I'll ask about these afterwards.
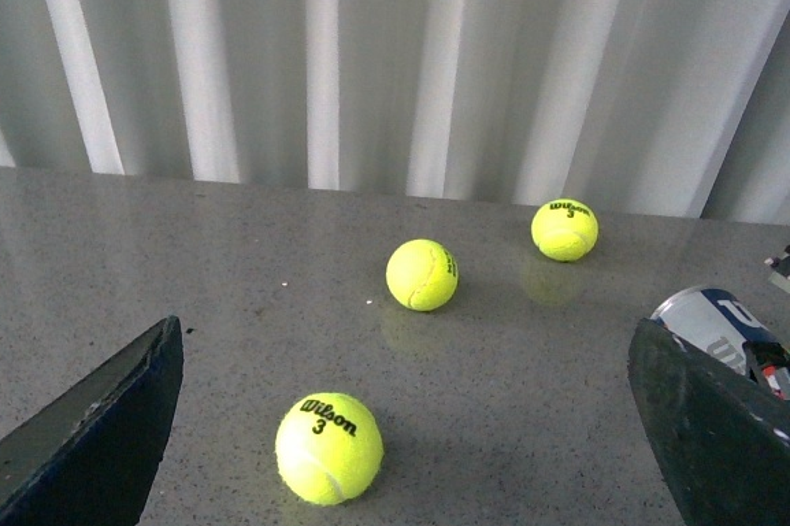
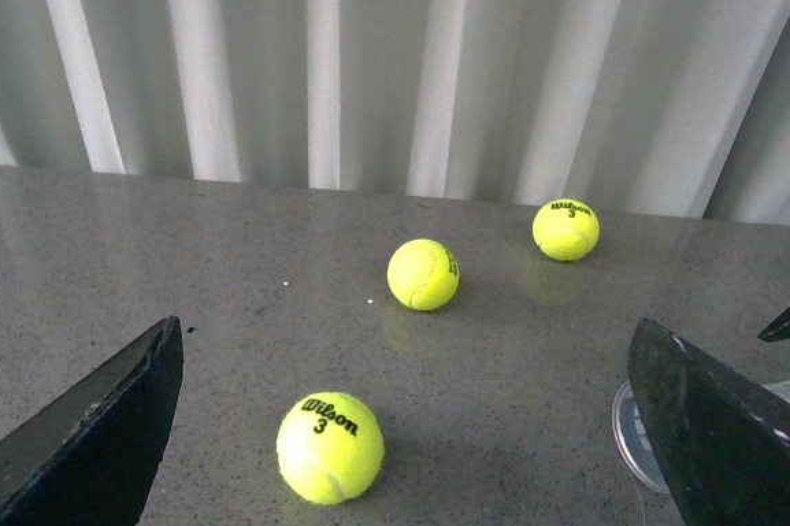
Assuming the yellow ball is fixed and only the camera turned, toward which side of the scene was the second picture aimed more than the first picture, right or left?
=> right
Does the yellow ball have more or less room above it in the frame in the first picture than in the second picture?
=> less
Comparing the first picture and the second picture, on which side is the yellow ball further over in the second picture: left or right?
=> left
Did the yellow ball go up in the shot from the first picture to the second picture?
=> no
